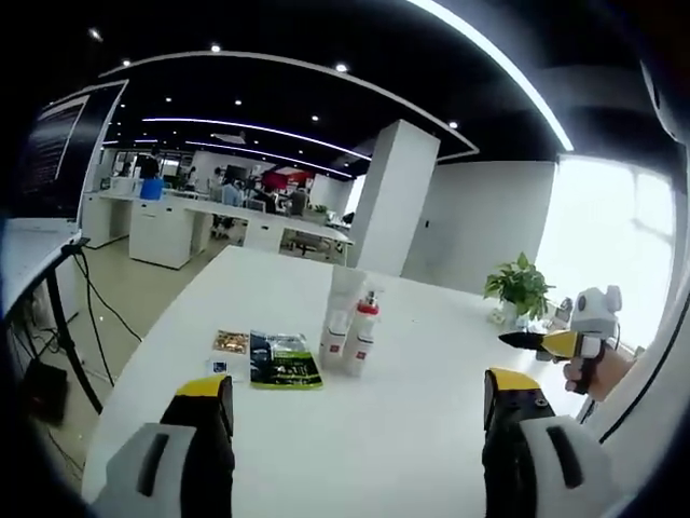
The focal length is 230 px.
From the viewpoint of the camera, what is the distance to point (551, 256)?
1779 millimetres

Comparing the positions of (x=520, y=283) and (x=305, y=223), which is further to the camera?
(x=305, y=223)

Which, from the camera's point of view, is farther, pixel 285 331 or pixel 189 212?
pixel 189 212

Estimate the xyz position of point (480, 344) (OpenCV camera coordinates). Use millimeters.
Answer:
(426, 244, 668)

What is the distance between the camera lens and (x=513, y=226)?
224.5cm

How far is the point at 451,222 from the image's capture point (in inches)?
126.07

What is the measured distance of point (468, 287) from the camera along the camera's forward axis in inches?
107.48

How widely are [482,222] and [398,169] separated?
1.329m

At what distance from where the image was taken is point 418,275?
3.629 meters

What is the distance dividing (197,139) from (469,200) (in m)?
6.429

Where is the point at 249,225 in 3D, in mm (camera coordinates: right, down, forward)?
(-1082, -494, 2116)

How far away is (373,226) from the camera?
9.290ft

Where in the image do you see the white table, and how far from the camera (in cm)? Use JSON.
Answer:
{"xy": [431, 325], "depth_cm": 74.0}

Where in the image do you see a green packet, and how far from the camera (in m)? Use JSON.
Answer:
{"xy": [283, 362], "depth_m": 0.364}

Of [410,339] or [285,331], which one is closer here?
[285,331]

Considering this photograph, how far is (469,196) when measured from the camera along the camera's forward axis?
2.953 meters

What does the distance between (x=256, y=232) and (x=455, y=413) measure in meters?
2.286

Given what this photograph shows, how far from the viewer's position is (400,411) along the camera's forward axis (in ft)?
1.055

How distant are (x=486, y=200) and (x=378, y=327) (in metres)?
2.923
